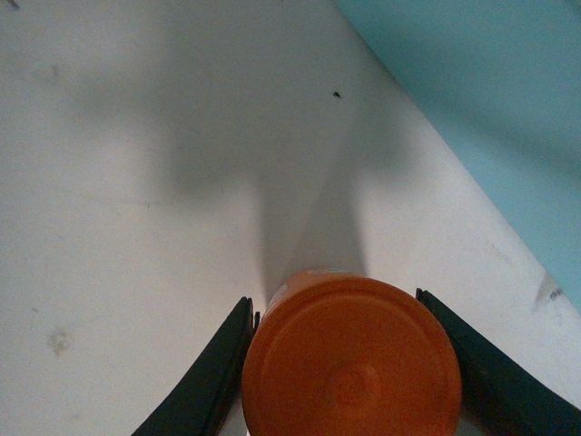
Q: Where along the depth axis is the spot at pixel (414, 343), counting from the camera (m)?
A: 0.072 m from the camera.
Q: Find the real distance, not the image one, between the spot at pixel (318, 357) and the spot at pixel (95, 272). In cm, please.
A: 11.6 cm or so.
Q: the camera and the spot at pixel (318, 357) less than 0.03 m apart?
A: No
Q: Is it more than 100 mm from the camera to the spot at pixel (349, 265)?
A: Yes
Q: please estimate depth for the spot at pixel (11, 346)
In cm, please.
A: 14.6 cm.
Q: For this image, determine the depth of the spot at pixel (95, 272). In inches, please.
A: Estimated at 5.9 in.
